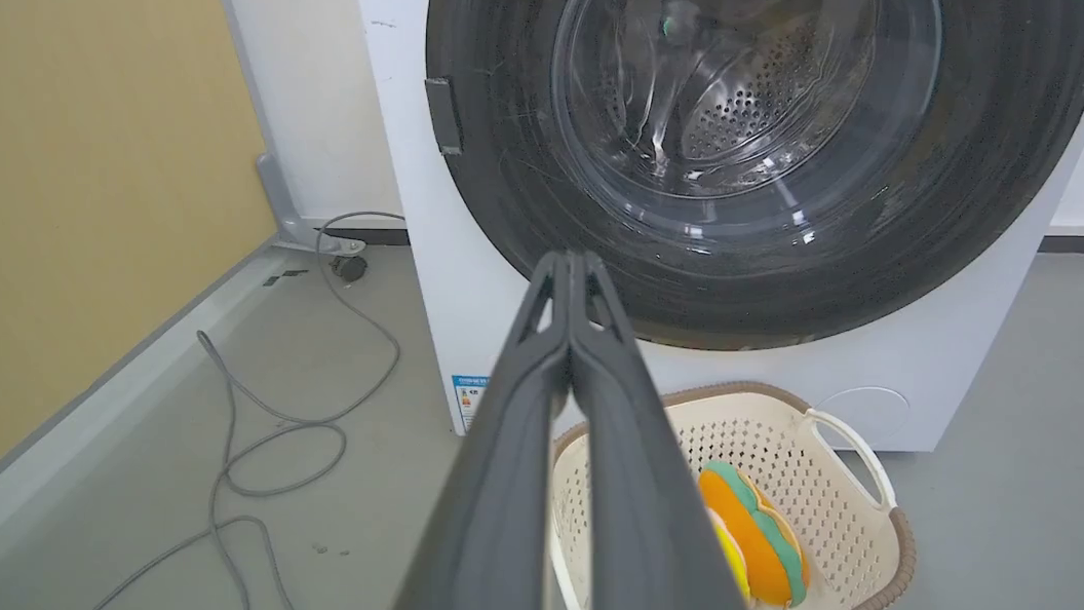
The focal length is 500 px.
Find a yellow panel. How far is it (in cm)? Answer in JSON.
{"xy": [62, 137], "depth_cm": 65.5}
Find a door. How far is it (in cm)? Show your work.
Position in the image: (1017, 86)
Opposite edges: (432, 115), (1080, 115)
Size in the image = 1080 - 432 = 648 px
Actual size ≈ 49.3 cm
Distance = focal length × actual size / size in the image = 500 × 49.3 / 648 = 38.0 cm
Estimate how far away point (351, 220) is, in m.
1.15
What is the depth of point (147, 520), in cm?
61.9
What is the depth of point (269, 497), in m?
0.64
